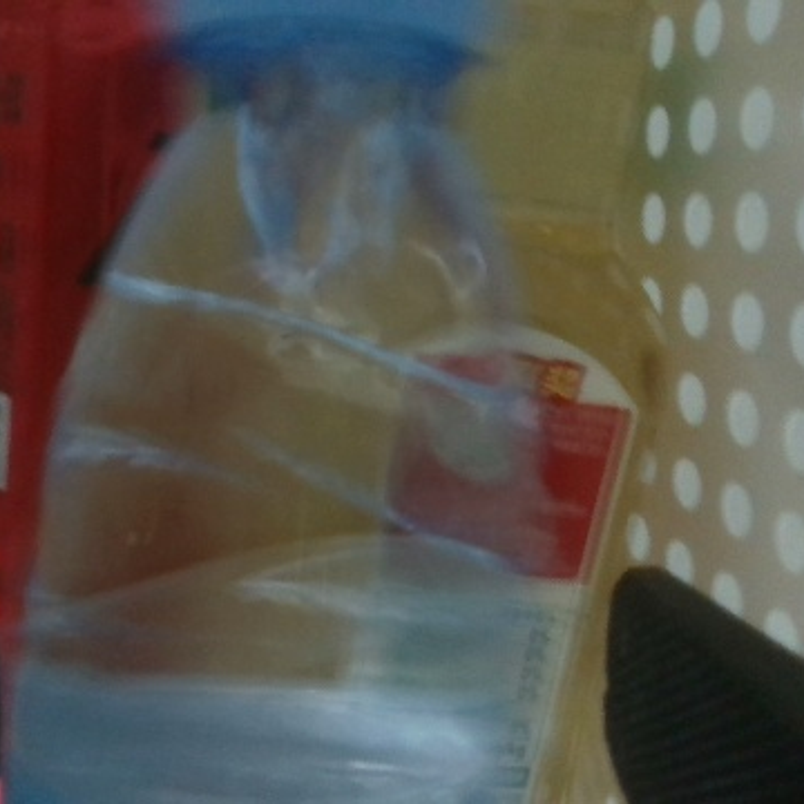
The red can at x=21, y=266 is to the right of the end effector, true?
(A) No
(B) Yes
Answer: A
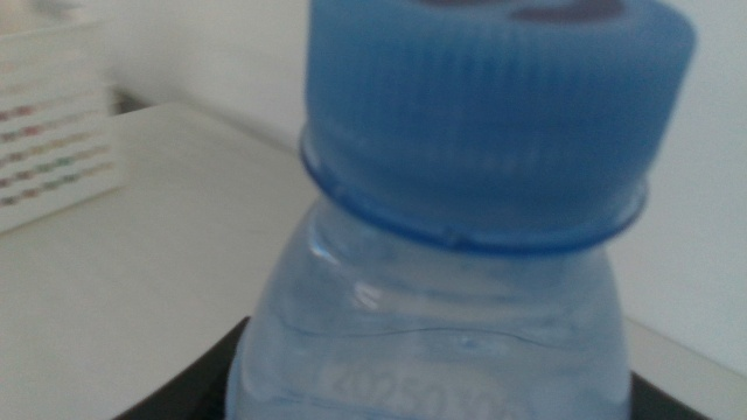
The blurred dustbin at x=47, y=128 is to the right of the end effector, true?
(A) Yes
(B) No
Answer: B
